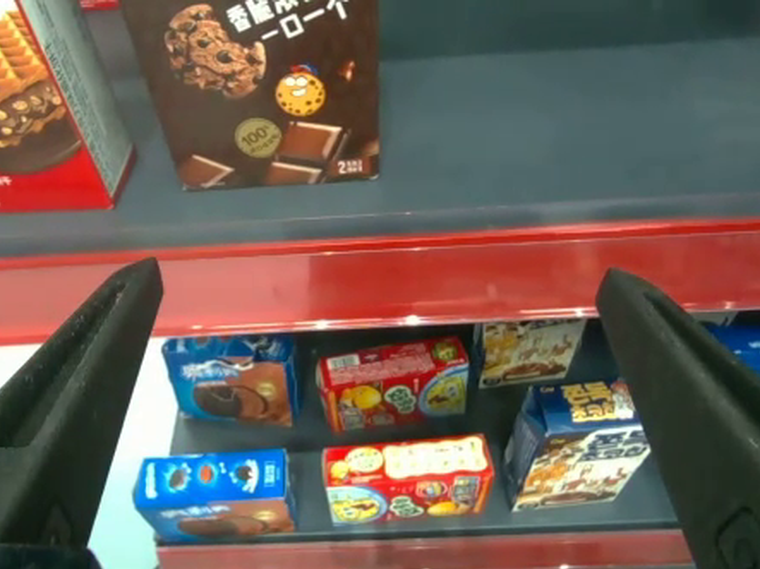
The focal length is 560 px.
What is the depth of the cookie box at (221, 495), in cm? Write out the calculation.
Real size ≈ 12.4 cm
Edge pixels: (136, 502), (288, 491)
Size in the image = √((288 − 136)² + (502 − 491)²) = 152 px
Distance = focal length × real size ÷ size in the image = 560 × 12.4 ÷ 152 = 45.7 cm
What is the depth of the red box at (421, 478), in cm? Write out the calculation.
Real size ≈ 13.6 cm
Edge pixels: (327, 487), (492, 472)
Size in the image = √((492 − 327)² + (487 − 472)²) = 166 px
Distance = focal length × real size ÷ size in the image = 560 × 13.6 ÷ 166 = 45.9 cm
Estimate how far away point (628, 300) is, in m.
0.115
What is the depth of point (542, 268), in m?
0.224
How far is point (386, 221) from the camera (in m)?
0.223
